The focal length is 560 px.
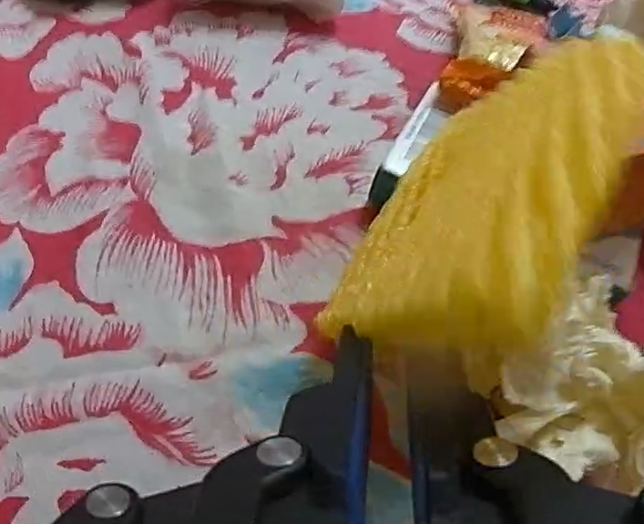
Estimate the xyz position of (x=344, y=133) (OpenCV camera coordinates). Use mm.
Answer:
(8, -46, 199)

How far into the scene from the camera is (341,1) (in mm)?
218

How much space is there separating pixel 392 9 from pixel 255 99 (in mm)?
92

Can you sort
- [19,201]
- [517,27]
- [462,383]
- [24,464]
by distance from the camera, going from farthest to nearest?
[517,27], [19,201], [24,464], [462,383]

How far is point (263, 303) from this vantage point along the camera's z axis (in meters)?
0.16

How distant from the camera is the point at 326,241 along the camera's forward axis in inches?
6.88

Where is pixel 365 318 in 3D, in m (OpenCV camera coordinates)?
(0.009, 0.012, 0.114)

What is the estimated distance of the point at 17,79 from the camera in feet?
0.64

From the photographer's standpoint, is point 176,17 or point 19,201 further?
point 176,17

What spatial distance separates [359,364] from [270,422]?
0.05 metres

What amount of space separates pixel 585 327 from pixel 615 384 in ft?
0.05

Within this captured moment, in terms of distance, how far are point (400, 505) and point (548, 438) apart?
4.3 cm

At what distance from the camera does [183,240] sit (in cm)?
16.9

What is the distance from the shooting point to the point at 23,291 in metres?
0.15

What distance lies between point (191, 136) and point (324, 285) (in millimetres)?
72

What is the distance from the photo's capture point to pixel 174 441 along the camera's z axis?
13.9 centimetres

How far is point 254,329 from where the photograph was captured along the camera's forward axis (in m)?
0.16

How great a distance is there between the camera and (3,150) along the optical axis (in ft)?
0.58

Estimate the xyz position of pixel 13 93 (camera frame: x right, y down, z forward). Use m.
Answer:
(-0.124, -0.062, 0.190)

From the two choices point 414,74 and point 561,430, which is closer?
point 561,430

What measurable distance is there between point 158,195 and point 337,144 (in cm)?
6.5

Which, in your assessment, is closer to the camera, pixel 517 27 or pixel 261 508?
pixel 261 508

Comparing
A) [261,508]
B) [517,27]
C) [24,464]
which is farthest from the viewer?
[517,27]
